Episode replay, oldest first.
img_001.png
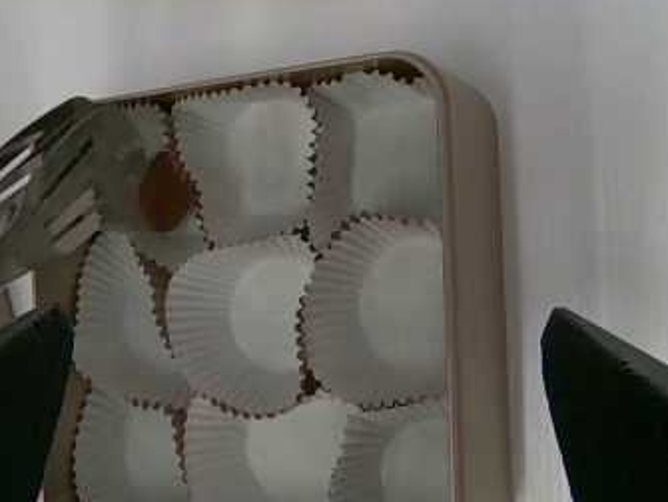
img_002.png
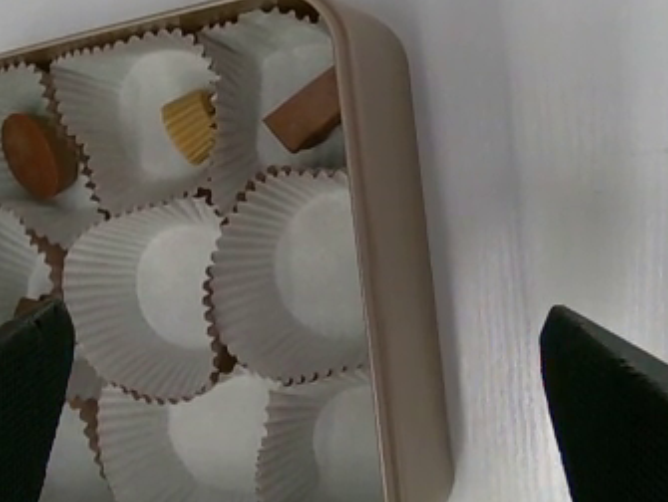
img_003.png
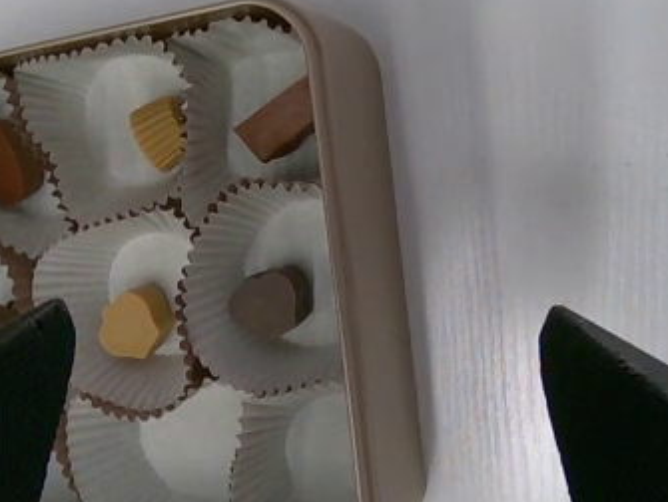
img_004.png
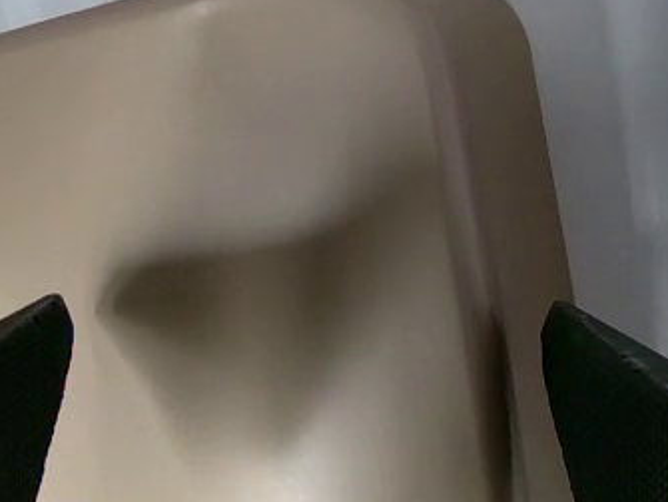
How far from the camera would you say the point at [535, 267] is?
154mm.
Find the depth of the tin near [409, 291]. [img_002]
248mm.
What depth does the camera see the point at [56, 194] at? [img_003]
276mm.
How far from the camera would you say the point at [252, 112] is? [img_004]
132mm.
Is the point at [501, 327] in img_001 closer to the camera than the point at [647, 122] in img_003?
No.
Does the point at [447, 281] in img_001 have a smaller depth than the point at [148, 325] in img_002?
Yes.
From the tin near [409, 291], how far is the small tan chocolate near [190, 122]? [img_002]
101mm.
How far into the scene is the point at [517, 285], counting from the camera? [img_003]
258mm.
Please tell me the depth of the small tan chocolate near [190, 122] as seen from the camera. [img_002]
280mm.
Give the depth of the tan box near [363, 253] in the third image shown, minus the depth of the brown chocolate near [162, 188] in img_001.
-105mm.
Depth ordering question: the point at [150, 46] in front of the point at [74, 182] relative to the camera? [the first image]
No.
